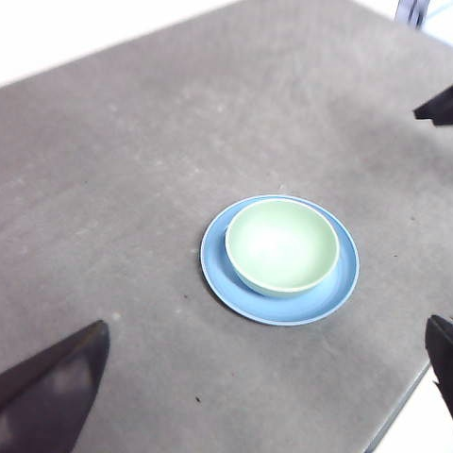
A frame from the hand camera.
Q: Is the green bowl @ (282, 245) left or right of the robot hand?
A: right
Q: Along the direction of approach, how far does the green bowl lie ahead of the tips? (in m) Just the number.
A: 0.414
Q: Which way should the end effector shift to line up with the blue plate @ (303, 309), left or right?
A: right
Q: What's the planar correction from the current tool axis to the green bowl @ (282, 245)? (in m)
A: right: 0.016, down: 0.150
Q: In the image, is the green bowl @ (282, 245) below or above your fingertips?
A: above
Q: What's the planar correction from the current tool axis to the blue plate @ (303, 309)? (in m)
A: right: 0.039, down: 0.198
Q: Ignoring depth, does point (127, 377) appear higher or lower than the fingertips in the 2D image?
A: lower
